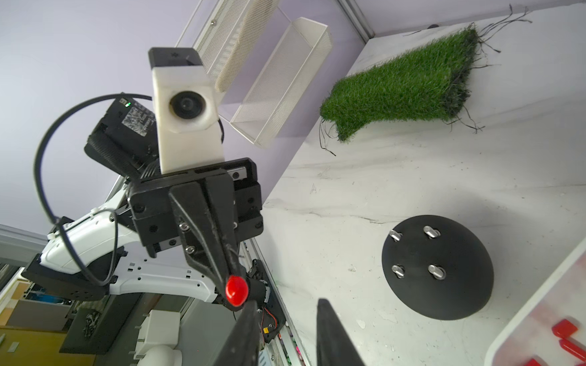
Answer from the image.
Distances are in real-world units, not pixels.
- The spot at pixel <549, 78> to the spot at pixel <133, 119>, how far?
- 0.553 m
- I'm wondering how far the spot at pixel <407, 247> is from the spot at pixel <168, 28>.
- 0.676 m
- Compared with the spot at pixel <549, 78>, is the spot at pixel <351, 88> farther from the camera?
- yes
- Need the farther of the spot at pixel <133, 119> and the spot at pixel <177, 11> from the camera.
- the spot at pixel <177, 11>
